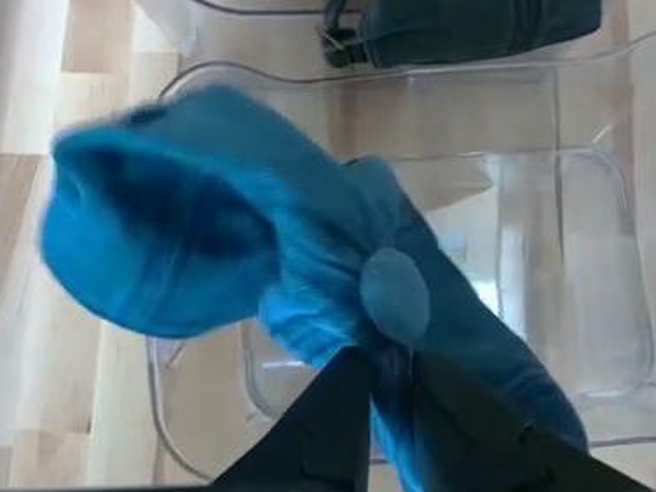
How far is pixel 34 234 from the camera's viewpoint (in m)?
0.343

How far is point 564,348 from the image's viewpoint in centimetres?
30.8

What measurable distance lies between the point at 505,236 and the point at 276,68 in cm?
17.2

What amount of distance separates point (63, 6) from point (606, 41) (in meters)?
0.342

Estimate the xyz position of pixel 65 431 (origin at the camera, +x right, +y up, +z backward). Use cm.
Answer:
(-14.9, -10.5, -31.7)

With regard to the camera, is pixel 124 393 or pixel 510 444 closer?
pixel 510 444

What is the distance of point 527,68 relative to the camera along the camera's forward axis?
1.129 feet

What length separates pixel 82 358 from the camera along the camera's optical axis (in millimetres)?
326

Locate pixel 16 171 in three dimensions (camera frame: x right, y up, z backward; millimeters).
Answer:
(-190, 45, -352)

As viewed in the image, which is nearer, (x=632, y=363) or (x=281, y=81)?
(x=632, y=363)

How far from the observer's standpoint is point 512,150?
13.15 inches

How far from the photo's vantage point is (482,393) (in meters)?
0.083

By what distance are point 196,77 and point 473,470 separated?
0.333 m

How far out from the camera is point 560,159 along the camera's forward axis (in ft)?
1.086

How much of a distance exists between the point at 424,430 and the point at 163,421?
0.855 feet

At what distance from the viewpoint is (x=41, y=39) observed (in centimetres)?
37.0

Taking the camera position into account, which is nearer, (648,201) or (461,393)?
(461,393)

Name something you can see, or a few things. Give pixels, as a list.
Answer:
- top button (393, 288)
- hat (201, 236)
